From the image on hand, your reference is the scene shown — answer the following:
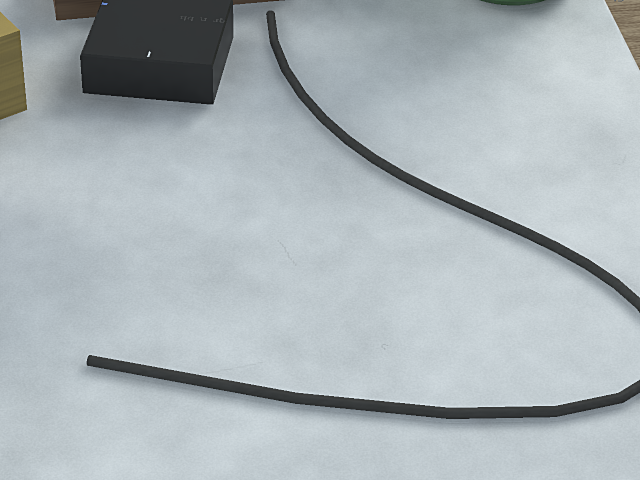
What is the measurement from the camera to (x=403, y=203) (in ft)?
2.790

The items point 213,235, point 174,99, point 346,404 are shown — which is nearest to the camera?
point 346,404

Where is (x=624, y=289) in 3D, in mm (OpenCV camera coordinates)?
(122, 20, 803)

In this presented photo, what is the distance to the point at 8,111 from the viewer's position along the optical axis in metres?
0.893

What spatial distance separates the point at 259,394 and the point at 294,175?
0.141 m

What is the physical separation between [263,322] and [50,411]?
0.094 m

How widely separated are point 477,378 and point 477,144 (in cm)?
15.2

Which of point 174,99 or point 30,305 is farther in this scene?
point 174,99

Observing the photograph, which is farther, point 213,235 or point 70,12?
point 70,12

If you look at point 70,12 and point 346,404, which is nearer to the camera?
point 346,404

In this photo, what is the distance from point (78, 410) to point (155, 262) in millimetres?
90

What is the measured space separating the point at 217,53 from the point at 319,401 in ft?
0.701

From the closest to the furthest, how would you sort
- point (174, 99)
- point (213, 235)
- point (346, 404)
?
point (346, 404)
point (213, 235)
point (174, 99)

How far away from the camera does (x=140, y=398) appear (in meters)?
0.755

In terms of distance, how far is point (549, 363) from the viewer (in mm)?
774

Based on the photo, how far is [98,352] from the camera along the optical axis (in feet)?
2.541

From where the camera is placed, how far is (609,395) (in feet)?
2.475

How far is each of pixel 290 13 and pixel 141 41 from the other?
0.302 ft

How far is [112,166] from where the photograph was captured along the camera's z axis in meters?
0.867

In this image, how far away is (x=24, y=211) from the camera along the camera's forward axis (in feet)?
2.762

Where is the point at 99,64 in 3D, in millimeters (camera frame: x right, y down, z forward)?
(-99, -79, 897)

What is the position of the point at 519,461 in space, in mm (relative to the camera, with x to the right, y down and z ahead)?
(73, 81, 732)

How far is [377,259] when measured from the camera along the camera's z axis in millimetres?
821
